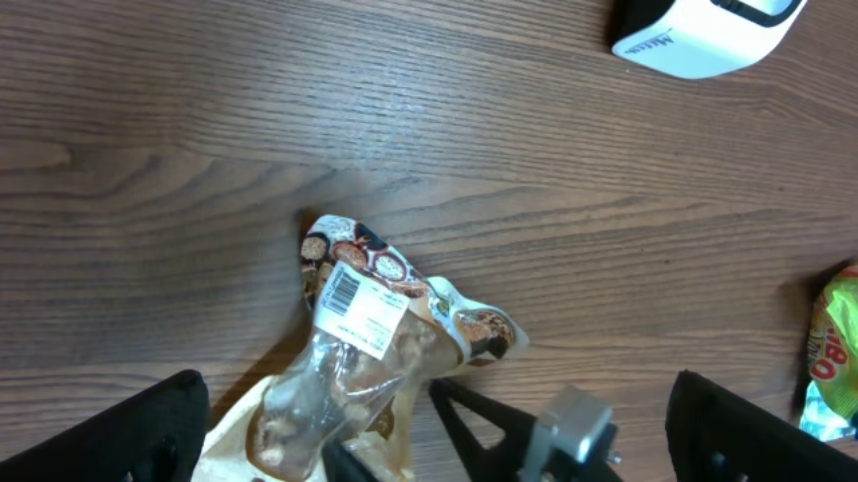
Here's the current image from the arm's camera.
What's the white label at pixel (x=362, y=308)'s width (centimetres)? My estimate is 4.5 centimetres.
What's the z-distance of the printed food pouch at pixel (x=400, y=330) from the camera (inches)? I'd say 9.9 inches.
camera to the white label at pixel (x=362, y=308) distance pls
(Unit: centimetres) The depth is 24.0 centimetres.
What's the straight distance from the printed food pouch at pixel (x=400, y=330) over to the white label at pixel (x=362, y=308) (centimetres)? Estimated: 2.6 centimetres.
